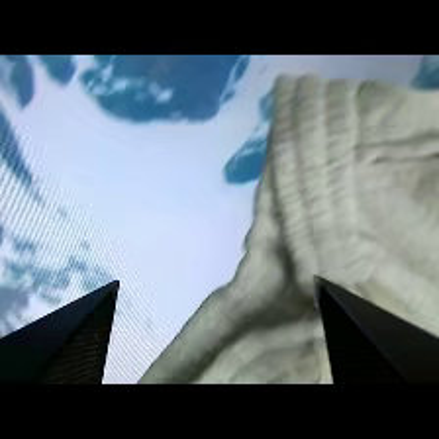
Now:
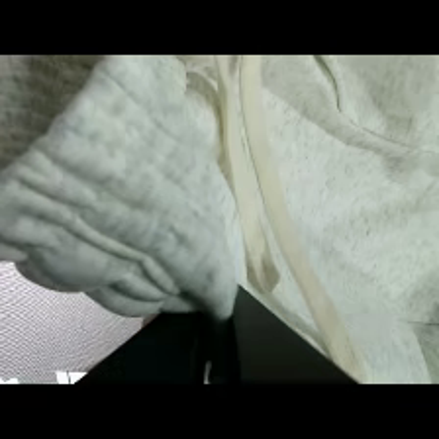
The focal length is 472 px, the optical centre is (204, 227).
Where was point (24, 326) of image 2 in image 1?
out of view
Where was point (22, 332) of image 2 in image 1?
out of view
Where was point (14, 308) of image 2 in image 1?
out of view
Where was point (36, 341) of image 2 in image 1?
out of view
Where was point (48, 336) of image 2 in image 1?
out of view
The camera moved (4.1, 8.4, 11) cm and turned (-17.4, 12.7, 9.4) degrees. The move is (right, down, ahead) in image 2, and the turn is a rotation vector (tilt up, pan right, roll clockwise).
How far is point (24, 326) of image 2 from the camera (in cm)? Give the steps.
Same point in image 1: out of view, so can't triangulate
Estimated depth ≈ 24.9 cm
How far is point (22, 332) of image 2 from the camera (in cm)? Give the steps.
Same point in image 1: out of view, so can't triangulate
Estimated depth ≈ 25.0 cm
